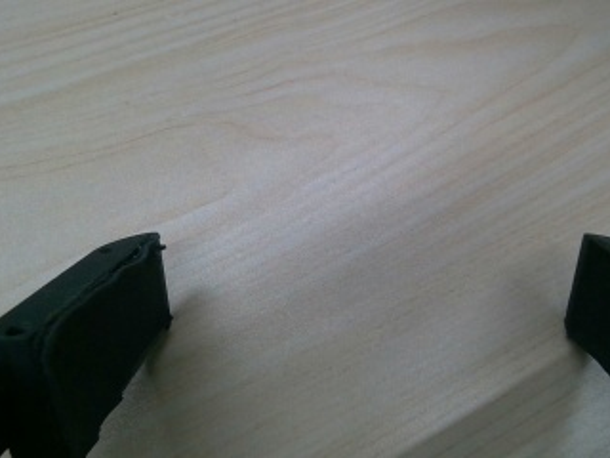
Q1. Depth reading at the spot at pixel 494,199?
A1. 10.9 cm

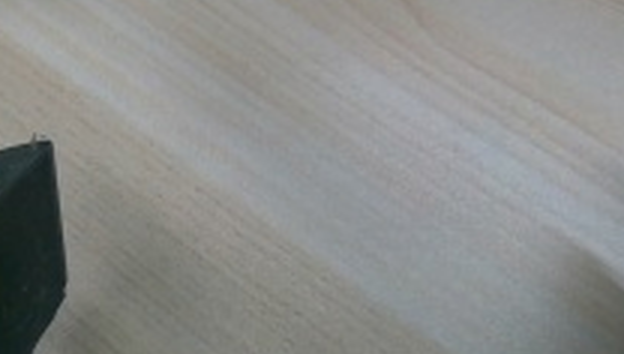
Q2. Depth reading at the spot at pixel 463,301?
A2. 10.5 cm

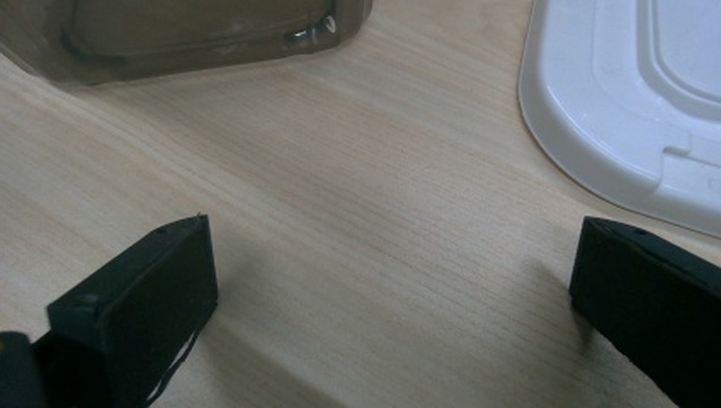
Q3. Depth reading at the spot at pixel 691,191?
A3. 9.8 cm

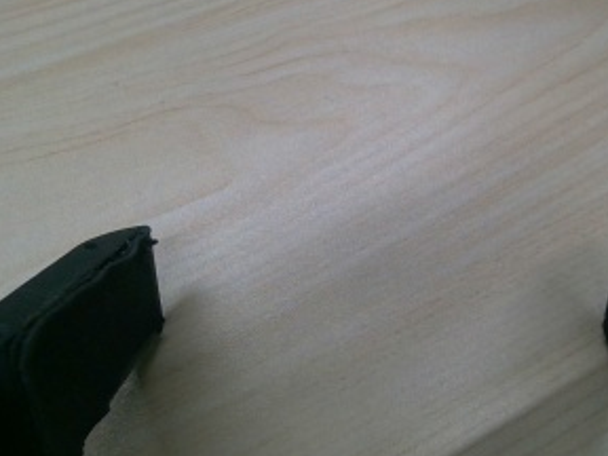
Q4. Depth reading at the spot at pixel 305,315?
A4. 9.8 cm

